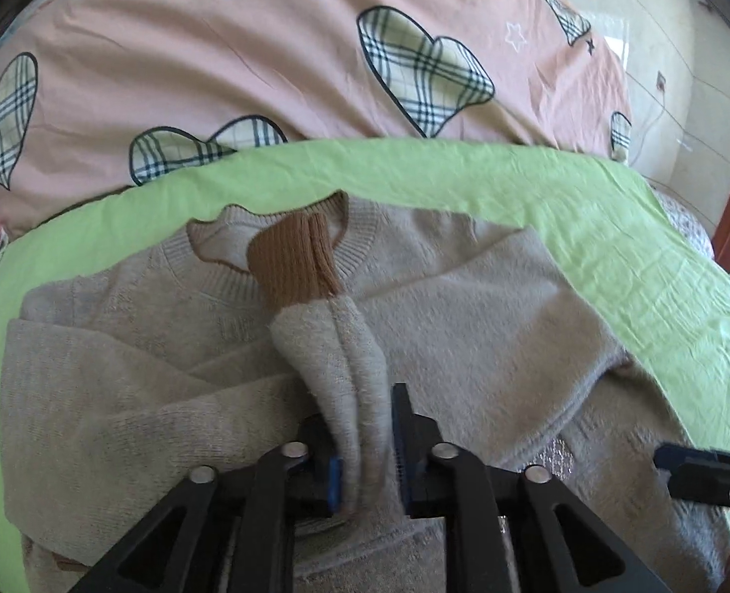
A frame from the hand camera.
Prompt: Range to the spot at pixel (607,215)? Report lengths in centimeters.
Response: Roughly 35.8 cm.

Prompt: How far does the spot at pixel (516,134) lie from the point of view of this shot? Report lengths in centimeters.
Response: Close to 41.2 cm.

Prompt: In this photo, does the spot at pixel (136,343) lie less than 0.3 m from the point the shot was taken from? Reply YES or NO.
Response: YES

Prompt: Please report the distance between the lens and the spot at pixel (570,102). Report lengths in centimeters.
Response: It's 41.6 cm away.

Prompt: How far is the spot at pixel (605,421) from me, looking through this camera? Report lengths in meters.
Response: 0.152 m from the camera.

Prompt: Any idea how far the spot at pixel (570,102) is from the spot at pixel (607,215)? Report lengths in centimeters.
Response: It comes to 26.8 cm.

